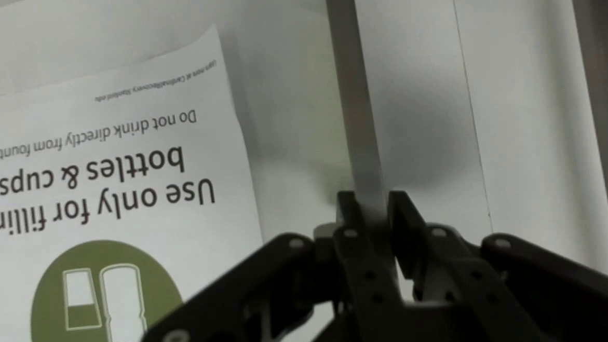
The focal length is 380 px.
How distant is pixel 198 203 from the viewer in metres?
0.210

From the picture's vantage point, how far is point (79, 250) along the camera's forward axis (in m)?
0.217

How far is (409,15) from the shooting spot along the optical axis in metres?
0.206

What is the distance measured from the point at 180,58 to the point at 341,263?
0.545 feet

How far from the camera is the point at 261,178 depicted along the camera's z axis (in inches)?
8.20

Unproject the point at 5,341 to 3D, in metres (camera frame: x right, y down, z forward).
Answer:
(-0.173, 0.099, 0.219)

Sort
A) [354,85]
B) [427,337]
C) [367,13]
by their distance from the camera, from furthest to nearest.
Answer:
1. [367,13]
2. [354,85]
3. [427,337]

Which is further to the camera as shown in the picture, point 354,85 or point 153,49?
point 153,49

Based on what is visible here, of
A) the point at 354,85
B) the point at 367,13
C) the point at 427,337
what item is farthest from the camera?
the point at 367,13

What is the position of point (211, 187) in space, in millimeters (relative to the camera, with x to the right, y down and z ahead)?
(-51, 9, 210)

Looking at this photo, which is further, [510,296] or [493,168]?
[493,168]

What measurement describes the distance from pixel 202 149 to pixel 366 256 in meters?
0.133

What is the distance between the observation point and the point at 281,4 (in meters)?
0.210

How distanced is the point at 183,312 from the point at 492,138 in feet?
0.574

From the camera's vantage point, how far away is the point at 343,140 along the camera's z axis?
0.200 metres

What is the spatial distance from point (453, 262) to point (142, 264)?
17.2 centimetres

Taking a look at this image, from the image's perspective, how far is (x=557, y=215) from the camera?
0.637 ft

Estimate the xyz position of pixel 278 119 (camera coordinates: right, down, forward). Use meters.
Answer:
(-0.014, -0.028, 0.208)

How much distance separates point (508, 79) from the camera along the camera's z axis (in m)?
0.199

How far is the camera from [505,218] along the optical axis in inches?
7.77

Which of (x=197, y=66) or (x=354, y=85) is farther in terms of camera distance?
(x=197, y=66)

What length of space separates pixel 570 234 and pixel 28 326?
300 mm

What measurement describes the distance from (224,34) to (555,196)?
0.643 feet
